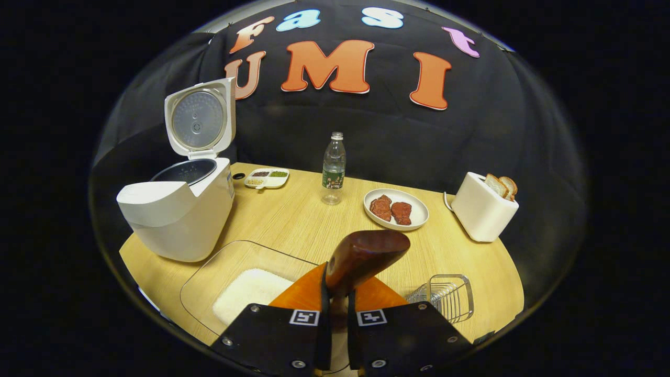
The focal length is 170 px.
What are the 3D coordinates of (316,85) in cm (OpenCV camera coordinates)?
(-7.6, -47.1, 51.9)

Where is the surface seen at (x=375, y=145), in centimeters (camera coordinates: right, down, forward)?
(15.3, -20.6, 61.9)

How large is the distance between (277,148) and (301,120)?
194 millimetres

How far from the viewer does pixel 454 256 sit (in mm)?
311

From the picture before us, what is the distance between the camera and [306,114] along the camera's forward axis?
0.601 metres

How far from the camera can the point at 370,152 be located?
63.9cm

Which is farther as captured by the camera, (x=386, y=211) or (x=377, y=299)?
(x=386, y=211)

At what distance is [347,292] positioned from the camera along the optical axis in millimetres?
92

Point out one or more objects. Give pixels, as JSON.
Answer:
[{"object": "dark wooden spoon", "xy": [366, 254]}, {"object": "wire chopstick holder", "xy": [445, 298]}]

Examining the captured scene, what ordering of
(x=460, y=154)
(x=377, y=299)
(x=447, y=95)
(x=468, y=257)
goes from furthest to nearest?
1. (x=460, y=154)
2. (x=447, y=95)
3. (x=468, y=257)
4. (x=377, y=299)

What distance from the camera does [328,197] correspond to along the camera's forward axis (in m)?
0.497

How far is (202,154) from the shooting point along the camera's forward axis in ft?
1.140

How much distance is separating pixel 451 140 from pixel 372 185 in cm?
40.1

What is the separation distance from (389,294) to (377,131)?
61.4 centimetres

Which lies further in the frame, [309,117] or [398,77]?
[309,117]

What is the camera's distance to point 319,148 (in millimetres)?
676

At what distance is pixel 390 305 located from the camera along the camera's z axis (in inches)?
3.00

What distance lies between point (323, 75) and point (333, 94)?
0.104m
